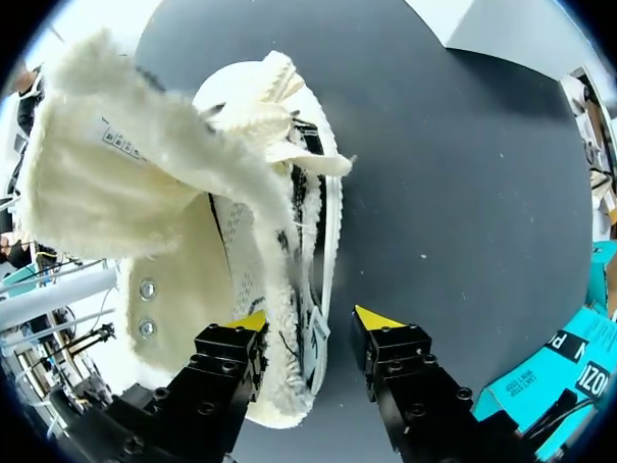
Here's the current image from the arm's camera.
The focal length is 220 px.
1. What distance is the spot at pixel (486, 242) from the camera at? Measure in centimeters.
13.2 centimeters
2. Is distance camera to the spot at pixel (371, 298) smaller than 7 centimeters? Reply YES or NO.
NO
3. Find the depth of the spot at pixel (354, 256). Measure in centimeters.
14.6 centimeters
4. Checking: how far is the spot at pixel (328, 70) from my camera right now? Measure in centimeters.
13.5 centimeters
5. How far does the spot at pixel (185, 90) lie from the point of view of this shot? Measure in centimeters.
15.0 centimeters
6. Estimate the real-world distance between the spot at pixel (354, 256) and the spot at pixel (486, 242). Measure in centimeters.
11.6 centimeters
